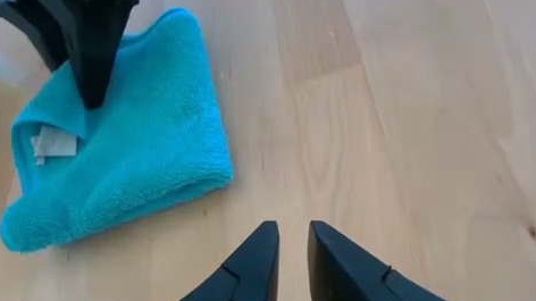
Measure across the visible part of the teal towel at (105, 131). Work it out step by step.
True size: about 14.4 cm
Edge pixels: (14, 163), (215, 93)
Apparent size = sqrt((215 - 14)^2 + (163 - 93)^2) = 213 px
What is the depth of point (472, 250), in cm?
15.4
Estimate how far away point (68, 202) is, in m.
0.223
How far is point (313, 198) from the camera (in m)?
0.192
